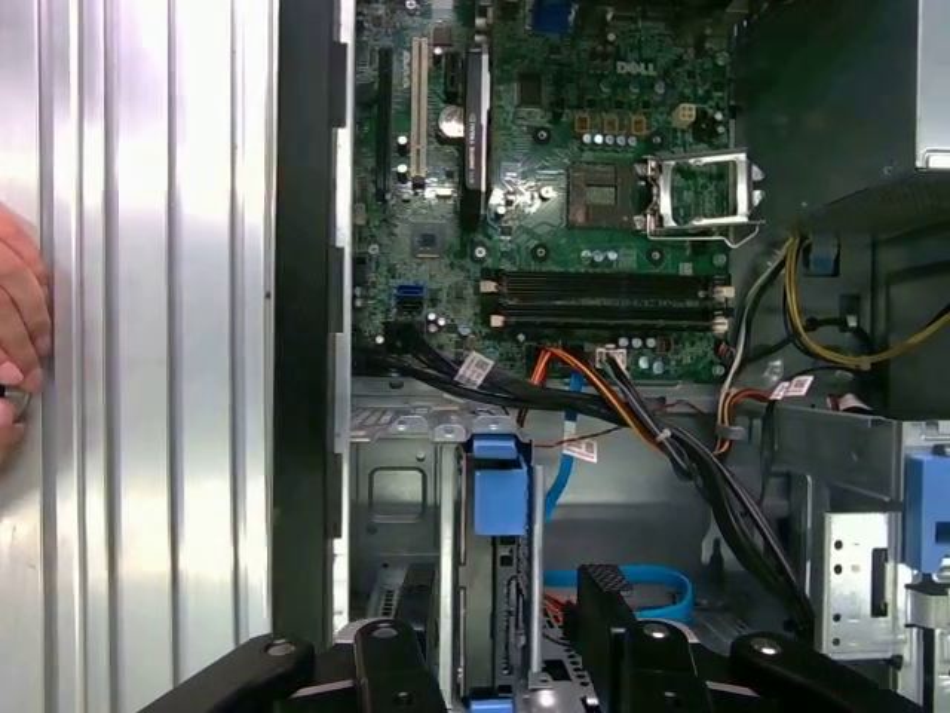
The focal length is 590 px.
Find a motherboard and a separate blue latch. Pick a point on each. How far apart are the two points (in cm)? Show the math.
Motherboard: at (512, 118), depth ≈ 37.5 cm
Separate blue latch: at (499, 474), depth ≈ 23.3 cm
Difference across the image ≈ 20.1 cm
Depth difference = 37.5 - 23.3 = 14.2 cm
Total distance = √(difference across the image² + depth difference²) = √(20.1² + 14.2²) = 24.6 cm
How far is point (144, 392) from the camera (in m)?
0.38
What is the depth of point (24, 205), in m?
0.37
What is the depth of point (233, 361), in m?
0.38
